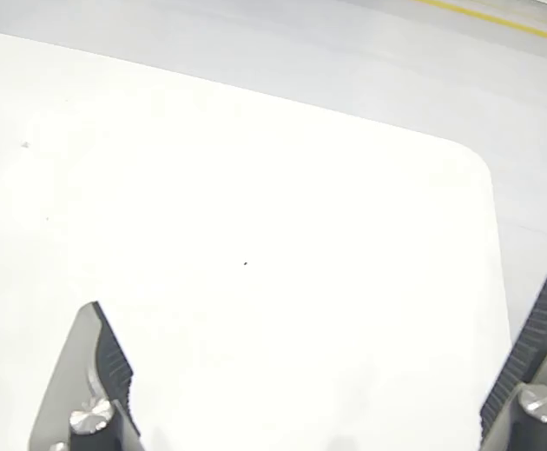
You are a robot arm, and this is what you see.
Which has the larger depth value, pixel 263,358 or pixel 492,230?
That's pixel 492,230.

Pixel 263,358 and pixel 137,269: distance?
About 5.0 inches, straight-line.

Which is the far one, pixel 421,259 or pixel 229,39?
It would be pixel 229,39.

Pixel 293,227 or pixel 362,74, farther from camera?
I'd go with pixel 362,74.

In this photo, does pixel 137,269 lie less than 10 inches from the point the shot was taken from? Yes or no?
no

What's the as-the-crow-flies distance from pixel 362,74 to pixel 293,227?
approx 70.2 inches

